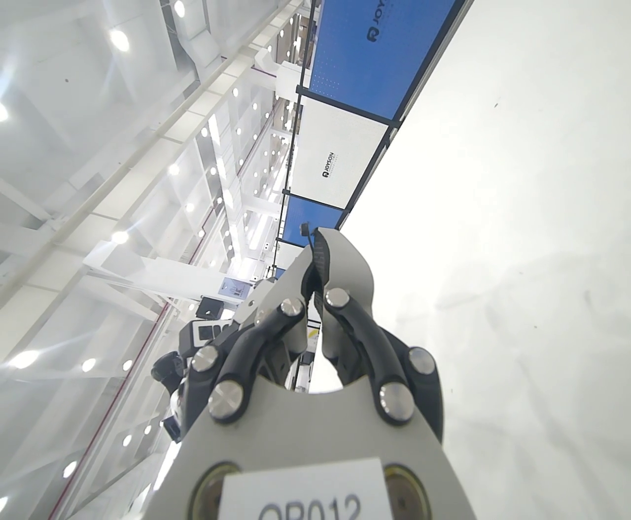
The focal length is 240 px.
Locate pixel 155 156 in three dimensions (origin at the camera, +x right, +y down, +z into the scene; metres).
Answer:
(-3.329, -1.894, 4.472)

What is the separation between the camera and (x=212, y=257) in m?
6.804

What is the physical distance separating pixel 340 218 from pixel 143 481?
25.726 ft

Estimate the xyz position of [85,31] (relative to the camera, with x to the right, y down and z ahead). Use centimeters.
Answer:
(-355.9, -332.1, 326.3)

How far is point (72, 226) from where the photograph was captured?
3.793 m

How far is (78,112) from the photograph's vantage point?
3.499m

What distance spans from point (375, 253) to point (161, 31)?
6.633 metres

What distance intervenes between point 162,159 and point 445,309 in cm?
574.4

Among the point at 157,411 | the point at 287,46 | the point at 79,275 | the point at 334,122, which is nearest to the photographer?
the point at 334,122

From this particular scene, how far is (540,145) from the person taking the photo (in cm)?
14.8

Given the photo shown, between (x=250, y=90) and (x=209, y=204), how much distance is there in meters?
3.653

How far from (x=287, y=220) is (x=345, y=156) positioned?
4.814 ft

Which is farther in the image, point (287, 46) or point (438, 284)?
point (287, 46)

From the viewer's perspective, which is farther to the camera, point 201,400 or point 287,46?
point 287,46

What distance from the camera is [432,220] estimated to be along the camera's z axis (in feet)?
0.797

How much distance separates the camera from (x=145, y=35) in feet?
13.236

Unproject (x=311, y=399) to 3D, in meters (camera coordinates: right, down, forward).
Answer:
(-0.002, 0.043, 0.064)

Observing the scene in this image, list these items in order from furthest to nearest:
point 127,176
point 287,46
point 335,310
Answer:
point 287,46 → point 127,176 → point 335,310

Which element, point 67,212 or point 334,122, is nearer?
point 334,122

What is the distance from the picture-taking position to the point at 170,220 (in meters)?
5.185

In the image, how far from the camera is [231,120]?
20.115ft

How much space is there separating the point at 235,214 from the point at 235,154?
175.4cm

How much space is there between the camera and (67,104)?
132.22 inches
